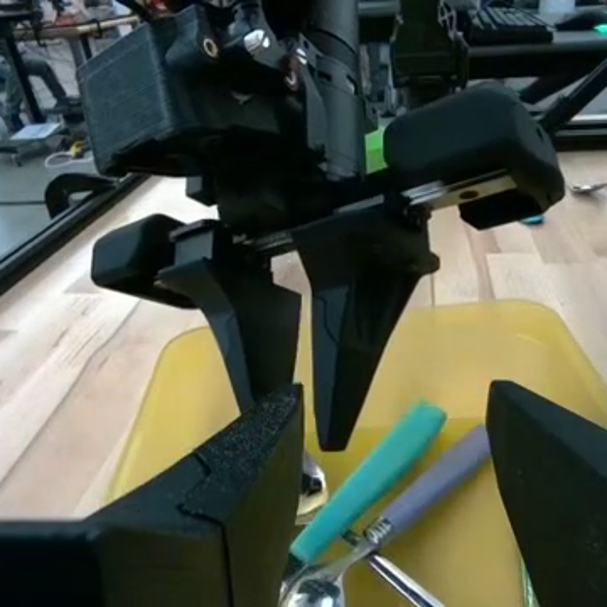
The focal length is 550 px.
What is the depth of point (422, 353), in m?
0.28
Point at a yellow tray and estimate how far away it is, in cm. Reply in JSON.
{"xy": [461, 346], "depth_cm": 27.3}
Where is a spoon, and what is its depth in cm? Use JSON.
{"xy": [381, 531], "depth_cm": 22.3}
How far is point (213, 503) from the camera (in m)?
0.06
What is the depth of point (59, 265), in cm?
51.0
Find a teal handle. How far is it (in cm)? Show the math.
Position in the image: (397, 454)
Edge pixels: (299, 558), (438, 408)
Apparent size = sqrt((438 - 299)^2 + (558 - 408)^2) = 205 px
Physical size ≈ 9.1 cm
Distance = focal length * physical size / apparent size = 550 * 9.1 / 205 = 24.4 cm
